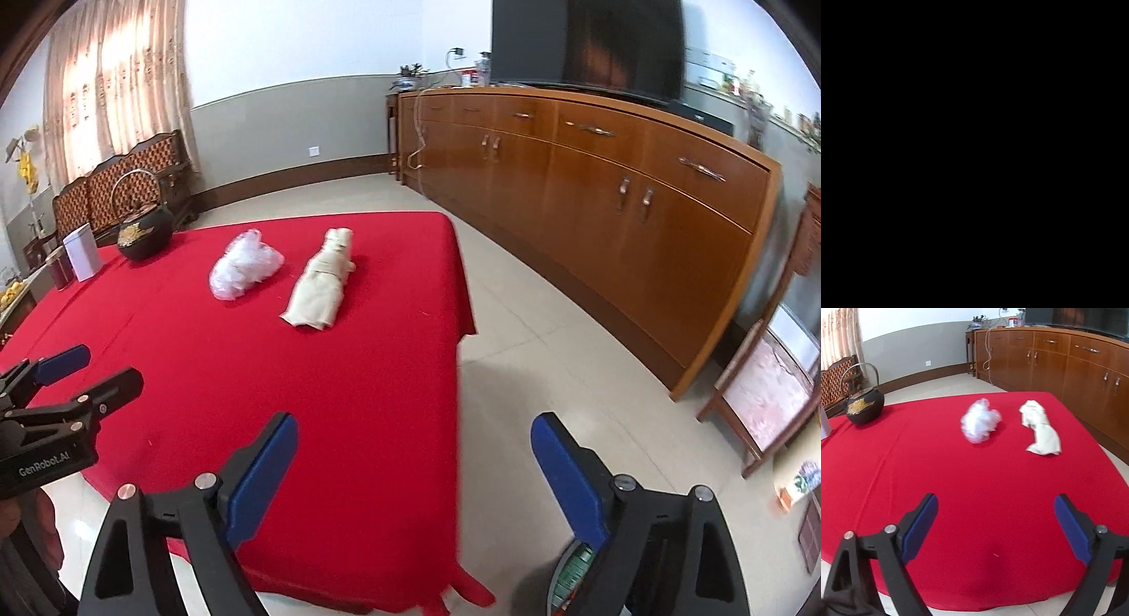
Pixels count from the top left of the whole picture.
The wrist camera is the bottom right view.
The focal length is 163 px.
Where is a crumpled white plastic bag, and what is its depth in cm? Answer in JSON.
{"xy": [980, 424], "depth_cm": 28.1}
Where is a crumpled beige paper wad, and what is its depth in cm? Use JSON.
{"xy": [1040, 430], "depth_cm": 27.9}
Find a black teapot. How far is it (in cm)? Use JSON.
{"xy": [863, 405], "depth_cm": 34.5}
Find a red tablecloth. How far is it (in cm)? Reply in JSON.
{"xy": [946, 482], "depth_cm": 22.7}
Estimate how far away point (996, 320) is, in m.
1.841
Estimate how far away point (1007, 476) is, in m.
0.236
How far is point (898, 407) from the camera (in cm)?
46.3
